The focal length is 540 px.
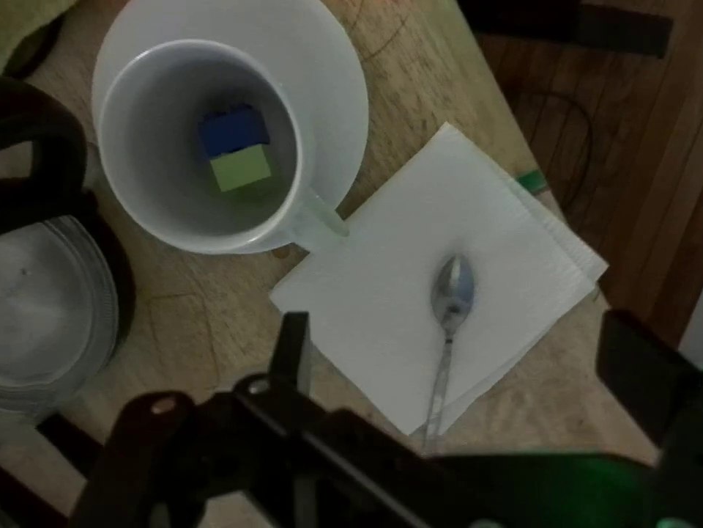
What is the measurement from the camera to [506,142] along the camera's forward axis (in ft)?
1.122

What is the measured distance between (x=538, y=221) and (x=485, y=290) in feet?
0.183

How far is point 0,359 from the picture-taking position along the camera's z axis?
1.133 ft

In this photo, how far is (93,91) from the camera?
340mm

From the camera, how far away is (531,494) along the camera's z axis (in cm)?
8.5

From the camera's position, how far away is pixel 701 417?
0.311 ft

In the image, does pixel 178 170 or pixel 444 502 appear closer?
pixel 444 502

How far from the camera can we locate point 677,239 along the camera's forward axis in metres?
1.203

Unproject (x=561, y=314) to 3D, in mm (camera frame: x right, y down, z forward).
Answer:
(139, 33, 356)

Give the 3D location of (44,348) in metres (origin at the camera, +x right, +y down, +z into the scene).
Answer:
(-0.199, 0.055, 0.348)

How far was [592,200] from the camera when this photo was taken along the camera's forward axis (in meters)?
1.204

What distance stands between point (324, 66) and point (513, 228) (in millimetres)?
156

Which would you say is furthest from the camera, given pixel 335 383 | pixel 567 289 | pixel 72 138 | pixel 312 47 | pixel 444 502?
pixel 335 383

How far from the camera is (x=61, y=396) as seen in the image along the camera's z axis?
344 mm

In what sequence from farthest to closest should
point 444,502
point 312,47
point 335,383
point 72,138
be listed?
1. point 335,383
2. point 312,47
3. point 72,138
4. point 444,502

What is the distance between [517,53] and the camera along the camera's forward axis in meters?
1.150

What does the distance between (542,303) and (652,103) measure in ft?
3.325

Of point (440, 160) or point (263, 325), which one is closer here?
point (440, 160)

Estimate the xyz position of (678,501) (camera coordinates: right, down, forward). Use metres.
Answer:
(0.045, 0.032, 0.073)

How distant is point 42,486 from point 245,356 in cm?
20.0

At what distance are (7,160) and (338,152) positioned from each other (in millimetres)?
224

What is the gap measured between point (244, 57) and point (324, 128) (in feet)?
0.352

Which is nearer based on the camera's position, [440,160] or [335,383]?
[440,160]
